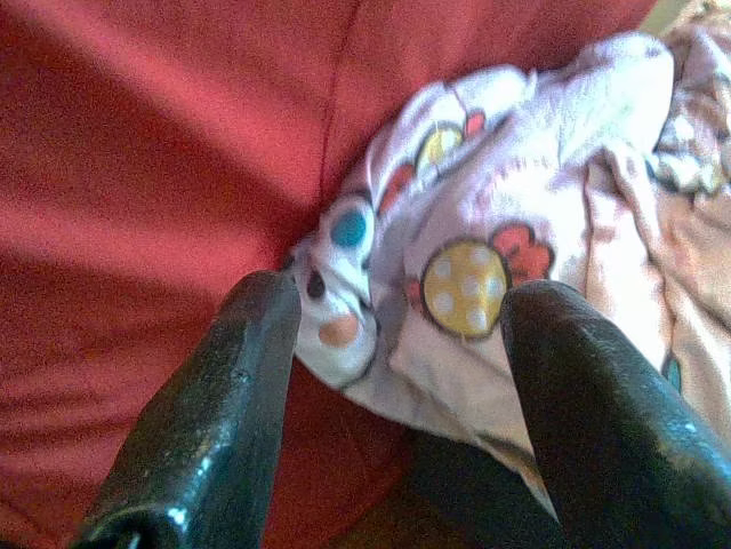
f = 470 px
(1) I'd like the distance from the camera to the spot at x=645, y=176. Give it in inches. Number only.
Solution: 12
(2) how far away is the spot at x=297, y=215 from the camera in this shot
Give it in inches. Number only.
Solution: 12
(3) Report the depth difference of the spot at x=684, y=380 with respect to the spot at x=256, y=499. Give it in inches. Number only.
Solution: 7
(4) Give me the depth of the spot at x=410, y=52. Give it in inches. Number only.
Solution: 12
